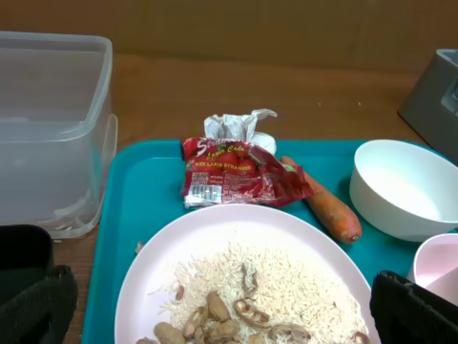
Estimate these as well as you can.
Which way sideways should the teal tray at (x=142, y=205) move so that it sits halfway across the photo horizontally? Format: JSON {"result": "right"}
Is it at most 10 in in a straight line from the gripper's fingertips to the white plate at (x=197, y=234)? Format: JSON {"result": true}
